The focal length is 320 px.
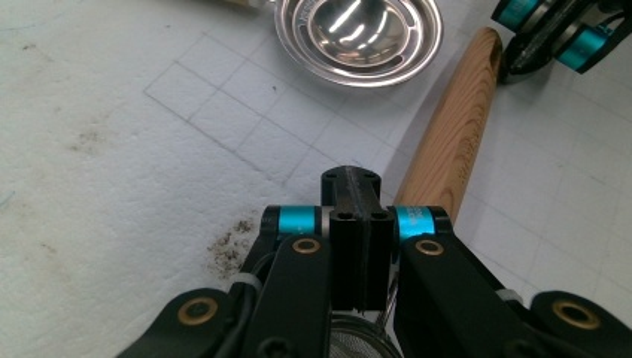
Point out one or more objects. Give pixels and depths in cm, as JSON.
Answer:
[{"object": "steel ladle bowl", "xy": [358, 35], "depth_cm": 14.1}]

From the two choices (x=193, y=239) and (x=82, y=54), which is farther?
(x=82, y=54)

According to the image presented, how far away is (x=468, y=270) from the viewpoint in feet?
0.205

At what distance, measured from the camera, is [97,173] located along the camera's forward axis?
12.1 cm

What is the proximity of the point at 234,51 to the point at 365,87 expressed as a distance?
6.2cm

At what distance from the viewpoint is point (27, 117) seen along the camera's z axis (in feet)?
0.415

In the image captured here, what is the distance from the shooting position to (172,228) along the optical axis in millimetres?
116

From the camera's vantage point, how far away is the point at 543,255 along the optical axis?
0.125m

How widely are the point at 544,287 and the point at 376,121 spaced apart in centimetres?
9.1

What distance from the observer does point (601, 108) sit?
0.154 meters

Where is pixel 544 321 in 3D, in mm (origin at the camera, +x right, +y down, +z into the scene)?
(37, 23, 52)

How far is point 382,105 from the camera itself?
0.143 m

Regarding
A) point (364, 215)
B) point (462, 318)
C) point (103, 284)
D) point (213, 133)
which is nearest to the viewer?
point (462, 318)

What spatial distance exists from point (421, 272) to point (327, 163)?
74mm

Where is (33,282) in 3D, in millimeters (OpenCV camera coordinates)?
(-93, 34, 106)

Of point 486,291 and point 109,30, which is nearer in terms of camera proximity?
point 486,291

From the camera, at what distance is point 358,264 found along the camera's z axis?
0.078 meters

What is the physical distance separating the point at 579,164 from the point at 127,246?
186 mm
